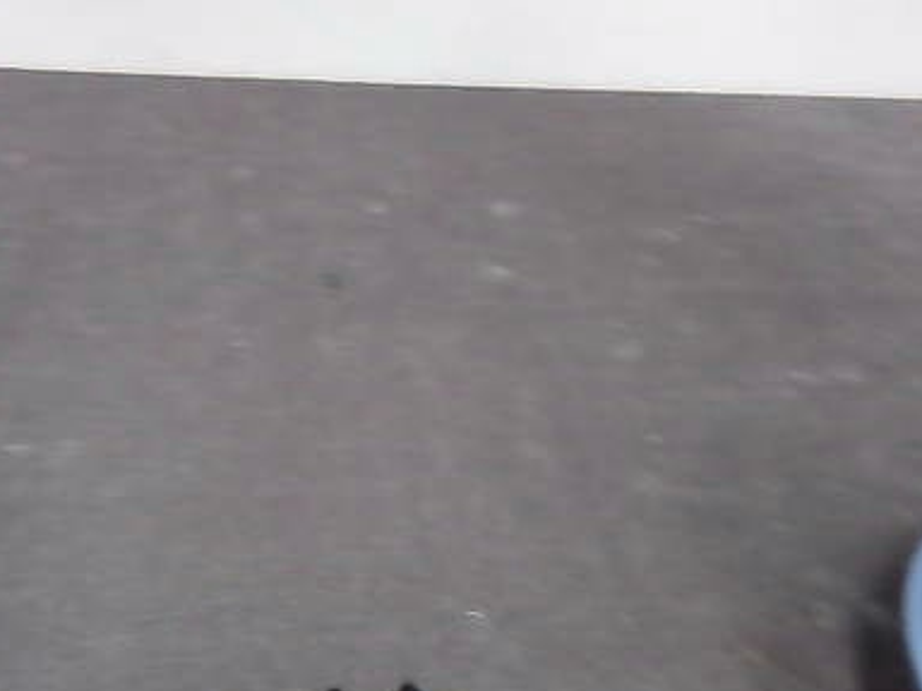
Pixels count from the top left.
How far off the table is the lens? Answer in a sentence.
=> The camera is 219 millimeters above the table.
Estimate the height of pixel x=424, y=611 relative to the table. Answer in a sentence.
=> Relative to the table, the height of pixel x=424, y=611 is 0 millimeters.
